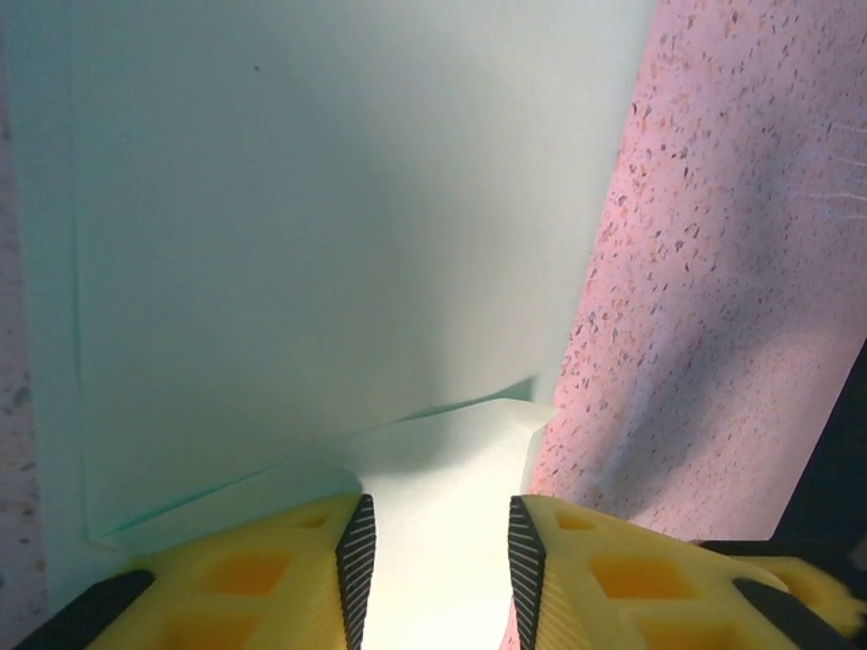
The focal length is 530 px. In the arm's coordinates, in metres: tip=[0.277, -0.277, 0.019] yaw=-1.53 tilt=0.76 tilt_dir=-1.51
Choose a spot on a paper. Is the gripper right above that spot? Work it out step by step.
Paper: at (312, 215)
Spot straight below the gripper: (404, 488)
Error right in the picture ≈ -0.014 m
Error up in the picture ≈ 0.055 m
Picture right, in the arm's axes = (cos(yaw), sin(yaw)) = (cos(-1.53), sin(-1.53)) = (0.041, -0.999)
Picture up, in the arm's axes = (-sin(yaw), cos(yaw)) = (0.999, 0.041)
Move = error right × picture right + error up × picture up = -0.014 × (0.041, -0.999) + 0.055 × (0.999, 0.041) = (0.054, 0.016) m
New position = tip + move = (0.277, -0.277) + (0.054, 0.016) = (0.331, -0.261) m
Length of the move = √(0.054² + 0.016²) = 0.056 m
Lined up (within 0.02 m)? 0.056 ≥ 0.02, so no
